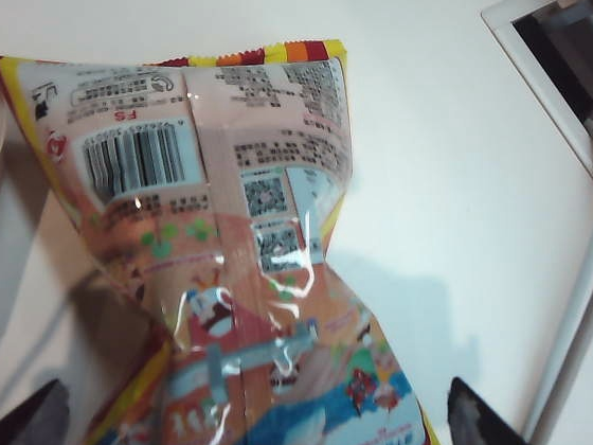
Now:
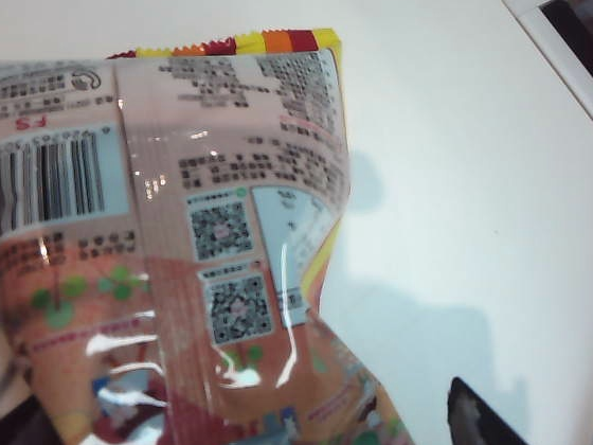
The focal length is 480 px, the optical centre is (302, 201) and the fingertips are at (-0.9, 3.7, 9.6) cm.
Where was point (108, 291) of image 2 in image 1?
[192, 235]
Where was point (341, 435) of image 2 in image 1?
[345, 346]
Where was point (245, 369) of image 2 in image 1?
[283, 291]
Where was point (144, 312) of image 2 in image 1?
[216, 249]
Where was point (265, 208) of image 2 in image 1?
[295, 181]
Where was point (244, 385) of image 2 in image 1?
[282, 301]
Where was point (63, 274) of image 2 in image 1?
[161, 223]
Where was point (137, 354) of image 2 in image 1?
[213, 277]
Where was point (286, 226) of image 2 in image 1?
[310, 194]
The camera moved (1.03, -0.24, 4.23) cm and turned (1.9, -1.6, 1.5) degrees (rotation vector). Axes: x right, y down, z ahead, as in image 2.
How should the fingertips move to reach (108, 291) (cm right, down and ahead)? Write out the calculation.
In image 1: (192, 235)
Lens distortion: small
With the camera's turn undone = (192, 235) rotated by (-1.9, 1.6, -1.5) degrees = (207, 253)
Disparity in x = 207 - 108 = 99 px
Pixels from centre = 207 - 302 = -95 px
Depth = (focal length * move right - pixels from centre * move ahead) / disparity = (480 * 1.03 - (-95) * 4.23) / 99 = (494.4 - (-401.85)) / 99 = 896.25 / 99 = 9.1 cm
Right of the camera = (x - centre x) * depth / focal length = (108 - 302) * 9.1 / 480 = -3.7 cm
Down from the camera = (y - centre y) * depth / focal length = (291 - 201) * 9.1 / 480 = 1.7 cm
Offset = (right, down, depth) - fingertips = (-3.7, 1.7, 9.1) - (-0.9, 3.7, 9.6) = (-2.8, -2.0, -0.5) cm
Between the fingers? no
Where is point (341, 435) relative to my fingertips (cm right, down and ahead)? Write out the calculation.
In image 1: (345, 346)
Lens distortion: small
With the camera's turn undone = (345, 346) rotated by (-1.9, 1.6, -1.5) degrees = (363, 363)
Disparity in y = 363 - 435 = -72 px
Pixels from centre = 363 - 201 = 162 px
Depth = (focal length * move down - pixels from centre * move ahead) / disparity = (480 * (-0.24) - 162 * 4.23) / (-72) = (-115.2 - 685.26) / (-72) = -800.46 / (-72) = 11.1 cm
Right of the camera = (x - centre x) * depth / focal length = (341 - 302) * 11.1 / 480 = 0.9 cm
Down from the camera = (y - centre y) * depth / focal length = (435 - 201) * 11.1 / 480 = 5.4 cm
Offset = (right, down, depth) - fingertips = (0.9, 5.4, 11.1) - (-0.9, 3.7, 9.6) = (1.8, 1.7, 1.5) cm
Between the fingers? no
